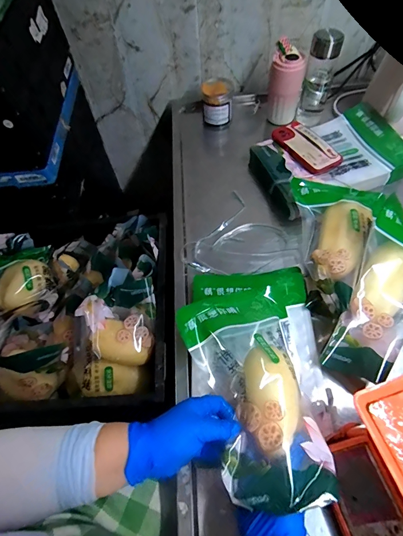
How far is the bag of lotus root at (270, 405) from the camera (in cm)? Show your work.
Edges: (235, 274), (279, 514)
Real size ≈ 35.8 cm
Size in the image = √((279 - 235)² + (514 - 274)²) = 244 px
Focal length ≈ 320 px
Depth = focal length · real size / size in the image = 320 · 35.8 / 244 = 47.0 cm
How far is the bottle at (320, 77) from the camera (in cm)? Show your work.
Edges: (331, 28), (306, 125)
Real size ≈ 24.3 cm
Size in the image = √((331 - 306)² + (125 - 28)²) = 100 px
Depth = focal length · real size / size in the image = 320 · 24.3 / 100 = 77.8 cm
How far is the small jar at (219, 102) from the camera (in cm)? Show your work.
Edges: (217, 78), (217, 127)
Real size ≈ 12.7 cm
Size in the image = 127 - 78 = 49 px
Depth = focal length · real size / size in the image = 320 · 12.7 / 49 = 82.9 cm
